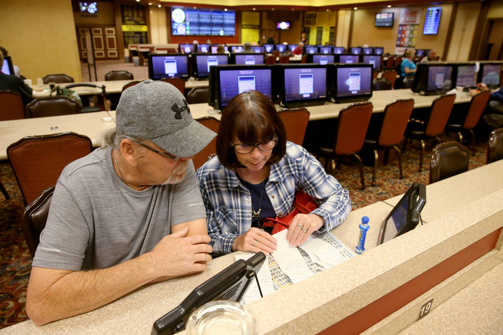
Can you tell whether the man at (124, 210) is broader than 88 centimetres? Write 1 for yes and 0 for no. 0
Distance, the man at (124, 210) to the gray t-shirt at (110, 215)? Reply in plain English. ~3.9 centimetres
